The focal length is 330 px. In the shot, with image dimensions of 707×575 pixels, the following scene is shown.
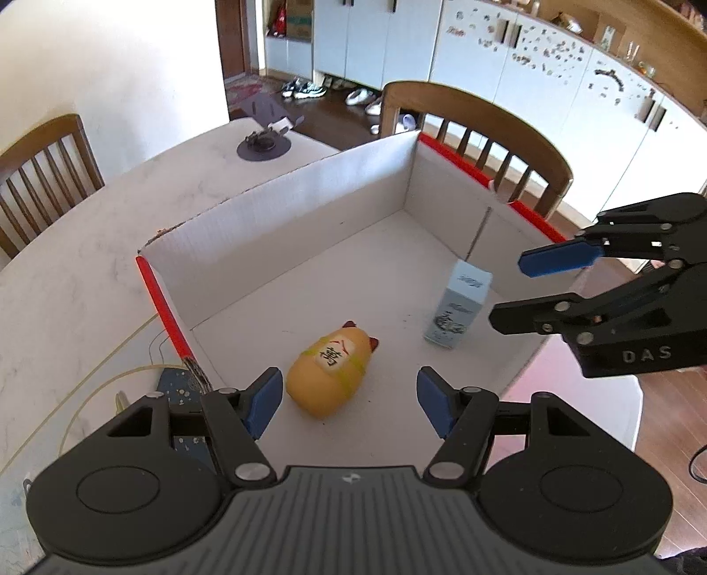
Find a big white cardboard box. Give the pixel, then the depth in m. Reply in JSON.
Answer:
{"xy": [283, 230], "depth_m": 0.280}

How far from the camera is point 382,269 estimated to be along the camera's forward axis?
33.4 cm

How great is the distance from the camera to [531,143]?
52.8 centimetres

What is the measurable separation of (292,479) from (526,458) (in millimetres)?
50

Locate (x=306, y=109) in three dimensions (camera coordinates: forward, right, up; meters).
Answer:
(2.086, -0.313, 1.331)

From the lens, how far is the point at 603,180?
1.303 metres

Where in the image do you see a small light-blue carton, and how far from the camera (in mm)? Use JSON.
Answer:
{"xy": [460, 310], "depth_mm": 246}

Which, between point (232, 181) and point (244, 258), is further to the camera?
point (232, 181)

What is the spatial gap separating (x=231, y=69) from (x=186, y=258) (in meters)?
3.102

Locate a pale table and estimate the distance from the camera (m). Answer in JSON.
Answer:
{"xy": [80, 248], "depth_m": 0.328}

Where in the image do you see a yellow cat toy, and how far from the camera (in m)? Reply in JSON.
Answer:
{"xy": [329, 376], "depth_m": 0.220}

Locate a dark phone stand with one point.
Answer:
(265, 142)

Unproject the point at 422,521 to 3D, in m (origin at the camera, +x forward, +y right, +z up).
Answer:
(0.045, 0.012, -0.038)

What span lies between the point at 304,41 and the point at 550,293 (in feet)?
8.693

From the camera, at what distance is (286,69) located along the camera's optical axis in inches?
90.73

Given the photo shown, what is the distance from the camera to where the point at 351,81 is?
81.16 inches

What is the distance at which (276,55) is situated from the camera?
223.9 cm

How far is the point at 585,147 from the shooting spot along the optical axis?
126.7 centimetres

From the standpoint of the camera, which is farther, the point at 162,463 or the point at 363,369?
the point at 363,369

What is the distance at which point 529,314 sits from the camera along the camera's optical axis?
0.149 m

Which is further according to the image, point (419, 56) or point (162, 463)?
point (419, 56)

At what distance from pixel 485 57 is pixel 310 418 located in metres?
1.888
